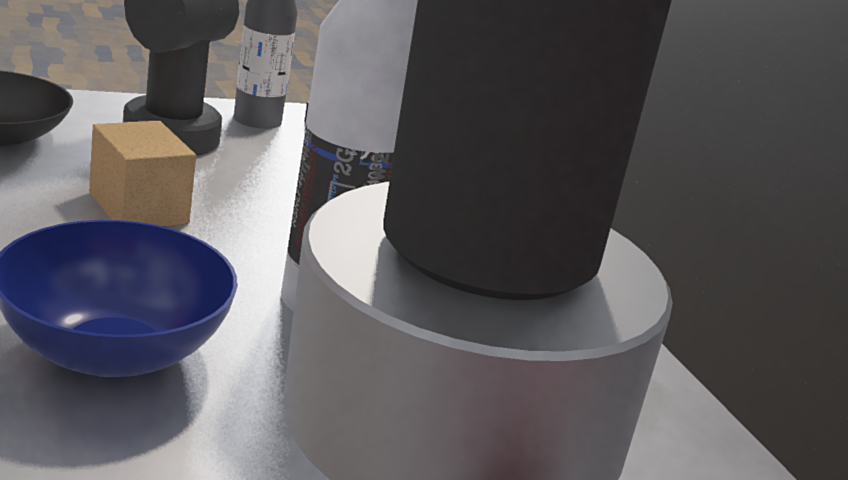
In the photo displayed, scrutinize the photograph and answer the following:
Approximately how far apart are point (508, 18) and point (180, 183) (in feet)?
2.57

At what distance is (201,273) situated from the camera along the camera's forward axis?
2.508 feet

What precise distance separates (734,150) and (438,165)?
1.07 m

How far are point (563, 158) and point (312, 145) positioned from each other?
0.61m

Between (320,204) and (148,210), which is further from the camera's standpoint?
(148,210)

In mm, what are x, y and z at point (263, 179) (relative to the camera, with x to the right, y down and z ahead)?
(-170, -64, 1048)

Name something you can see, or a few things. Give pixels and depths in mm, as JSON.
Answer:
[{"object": "box", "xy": [142, 173], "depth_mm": 870}]

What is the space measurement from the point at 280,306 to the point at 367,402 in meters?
0.66

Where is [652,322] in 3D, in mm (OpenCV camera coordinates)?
(40, 15, 175)

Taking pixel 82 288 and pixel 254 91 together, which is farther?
pixel 254 91

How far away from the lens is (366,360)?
16.6 cm

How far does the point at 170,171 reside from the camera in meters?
0.89

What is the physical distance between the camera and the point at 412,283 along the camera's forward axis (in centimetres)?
17.3

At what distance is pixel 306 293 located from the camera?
0.18 meters

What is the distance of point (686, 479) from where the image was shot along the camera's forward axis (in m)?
0.72

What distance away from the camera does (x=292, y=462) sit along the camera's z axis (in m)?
0.65

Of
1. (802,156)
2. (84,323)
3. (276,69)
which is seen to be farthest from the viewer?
(276,69)

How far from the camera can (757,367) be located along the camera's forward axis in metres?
1.13
